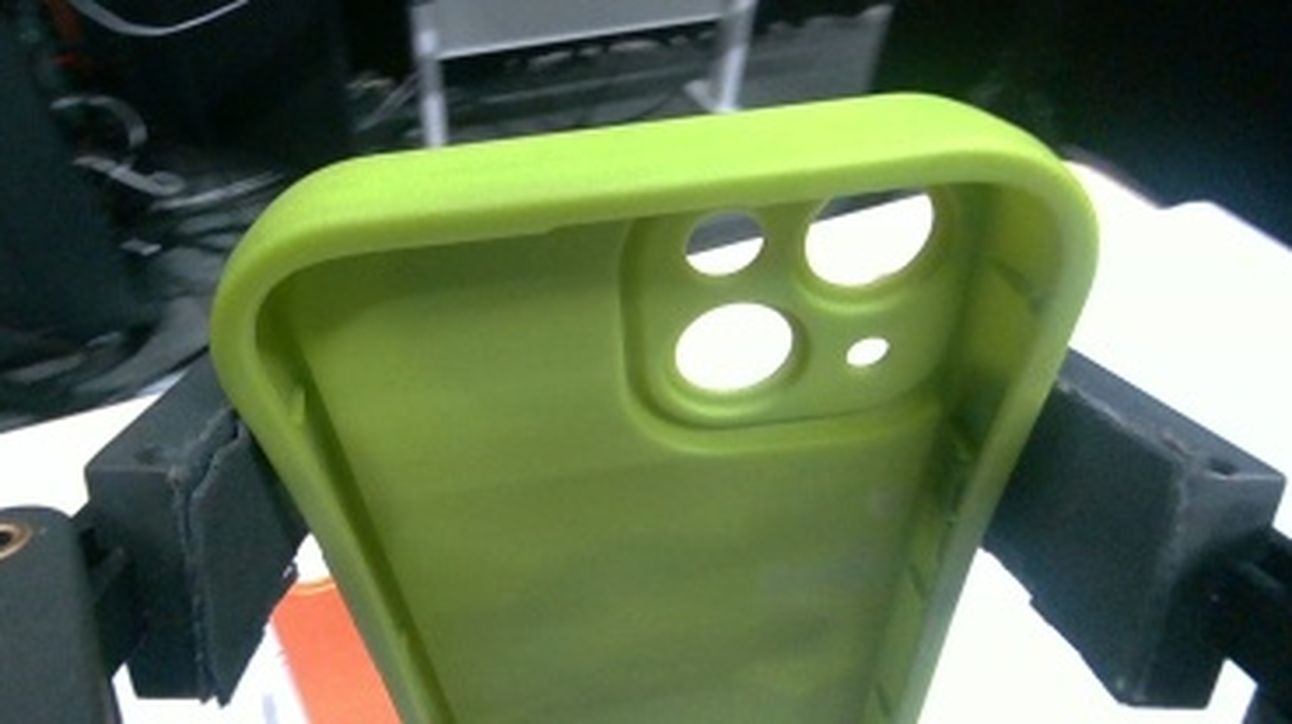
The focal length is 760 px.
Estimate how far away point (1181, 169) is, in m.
1.236
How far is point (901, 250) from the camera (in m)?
0.526
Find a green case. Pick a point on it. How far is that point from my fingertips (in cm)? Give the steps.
Where the fingertips would meet: at (636, 347), depth ≈ 11.2 cm
Green case: at (635, 547), depth ≈ 8.6 cm
Ahead = object depth − fingertip depth = 8.6 − 11.2 = -2.6 cm
Right of the fingertips ≈ -0.3 cm
Down from the fingertips ≈ 2.1 cm
Straight-line distance = √(ahead² + right² + down²) = √((-2.6)² + (-0.3)² + 2.1²) = 3.4 cm
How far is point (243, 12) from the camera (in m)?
1.263
